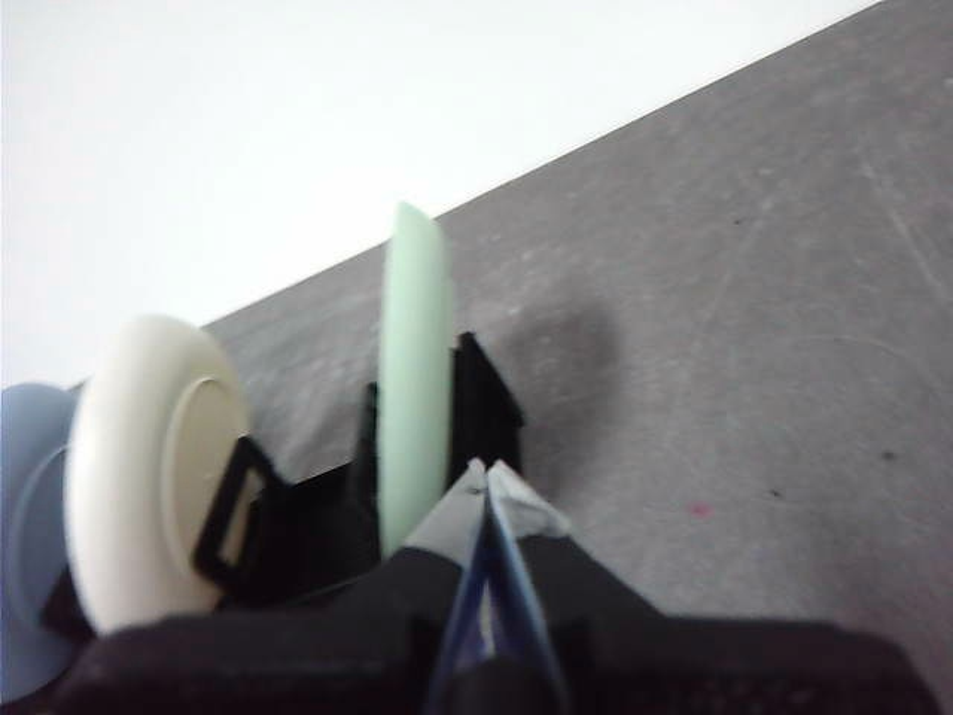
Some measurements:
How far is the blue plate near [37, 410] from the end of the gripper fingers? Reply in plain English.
Straight-line range from the fingertips to the blue plate near [37, 410]: 15.9 inches.
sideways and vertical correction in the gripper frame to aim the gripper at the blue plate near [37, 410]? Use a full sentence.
The in-plane displacement from the gripper axis to the blue plate near [37, 410] amounts to 11.1 inches left and 4.4 inches down.
